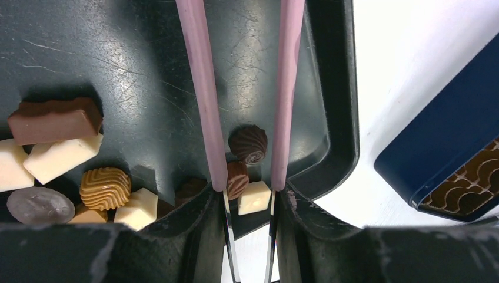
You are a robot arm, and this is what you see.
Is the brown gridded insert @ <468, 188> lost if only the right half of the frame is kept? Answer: No.
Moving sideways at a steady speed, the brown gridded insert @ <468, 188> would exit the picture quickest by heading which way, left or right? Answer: Right.
